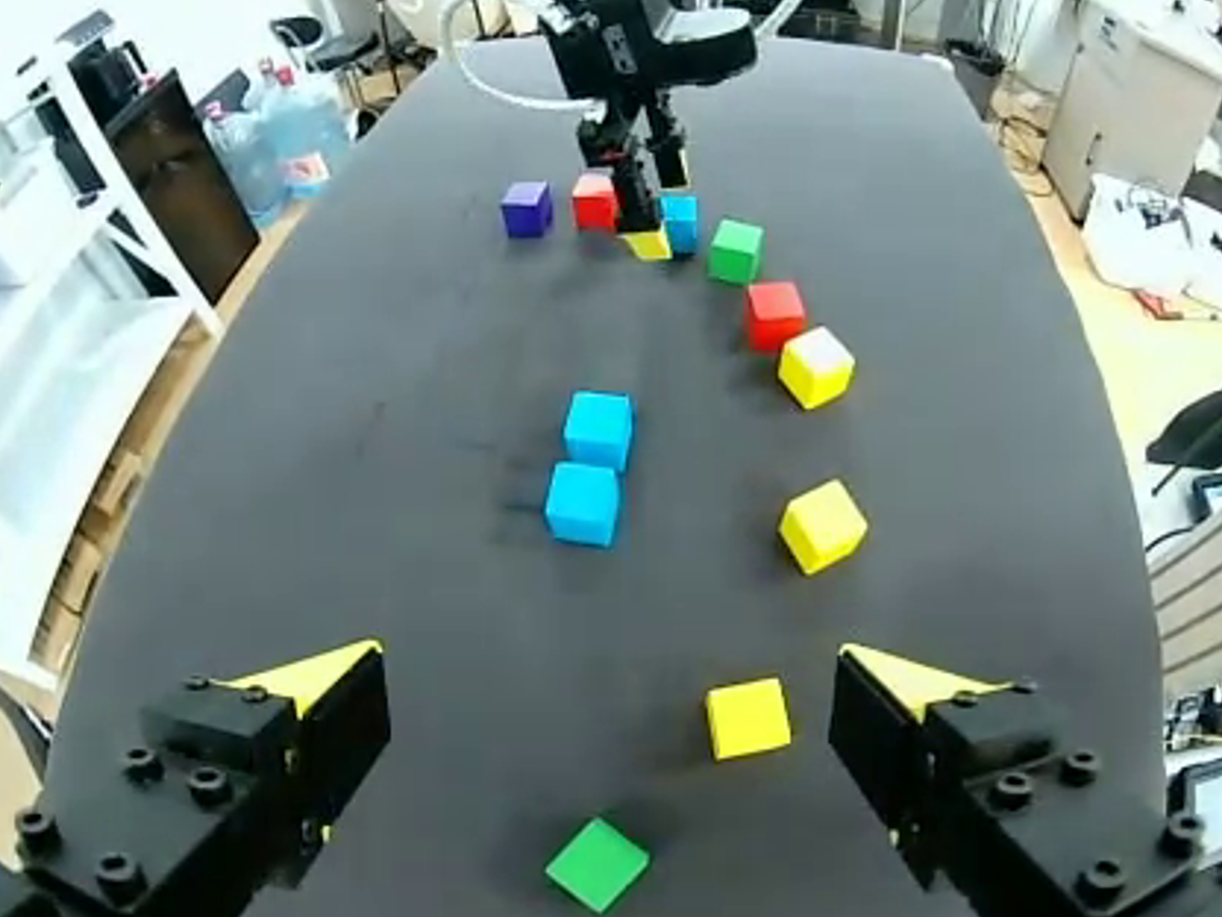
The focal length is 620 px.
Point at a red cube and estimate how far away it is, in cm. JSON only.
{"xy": [776, 318], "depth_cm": 35.8}
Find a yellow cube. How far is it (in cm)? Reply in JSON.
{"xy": [818, 368], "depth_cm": 33.1}
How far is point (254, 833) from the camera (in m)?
0.055
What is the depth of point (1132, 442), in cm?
110.4
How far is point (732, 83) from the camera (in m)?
0.593
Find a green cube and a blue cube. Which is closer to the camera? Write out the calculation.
Green cube: pixel (600, 862), depth ≈ 20.8 cm
Blue cube: pixel (583, 501), depth ≈ 30.5 cm
Compare the depths: 20.8 < 30.5
Closer to the camera: green cube
